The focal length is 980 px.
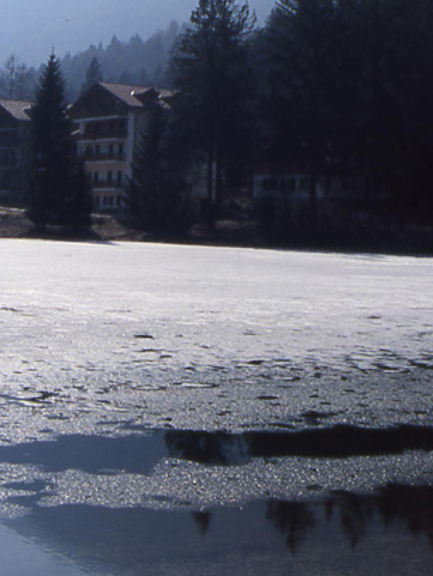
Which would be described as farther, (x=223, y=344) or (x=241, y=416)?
(x=223, y=344)

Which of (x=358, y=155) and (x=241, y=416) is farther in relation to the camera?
(x=358, y=155)

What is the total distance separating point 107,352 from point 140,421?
3843 millimetres

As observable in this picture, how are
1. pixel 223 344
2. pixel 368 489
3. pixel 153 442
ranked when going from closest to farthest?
pixel 368 489 → pixel 153 442 → pixel 223 344

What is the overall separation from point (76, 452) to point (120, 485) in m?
0.92

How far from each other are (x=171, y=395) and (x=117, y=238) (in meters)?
67.8

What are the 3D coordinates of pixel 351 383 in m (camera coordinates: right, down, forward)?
(1.35, 0.95, 9.81)

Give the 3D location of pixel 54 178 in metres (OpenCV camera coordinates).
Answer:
(-12.85, -8.76, 78.24)

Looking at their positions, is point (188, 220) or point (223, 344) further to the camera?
point (188, 220)

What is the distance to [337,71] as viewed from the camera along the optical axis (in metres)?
76.6

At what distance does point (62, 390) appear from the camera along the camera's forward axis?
9134 millimetres

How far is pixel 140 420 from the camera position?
7865mm

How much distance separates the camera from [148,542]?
490cm

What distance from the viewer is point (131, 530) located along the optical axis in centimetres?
513

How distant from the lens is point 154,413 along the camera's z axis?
26.7 ft

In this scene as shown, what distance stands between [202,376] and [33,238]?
216 feet

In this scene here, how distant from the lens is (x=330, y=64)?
7688cm

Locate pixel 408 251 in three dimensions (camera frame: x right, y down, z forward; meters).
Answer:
(13.01, -2.48, 66.06)

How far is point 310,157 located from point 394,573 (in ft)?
242

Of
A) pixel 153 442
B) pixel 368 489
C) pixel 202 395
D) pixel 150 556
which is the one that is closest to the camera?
pixel 150 556

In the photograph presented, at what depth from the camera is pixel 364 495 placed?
587 centimetres

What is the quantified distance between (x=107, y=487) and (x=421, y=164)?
73.2 metres

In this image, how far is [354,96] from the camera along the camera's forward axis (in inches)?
3019
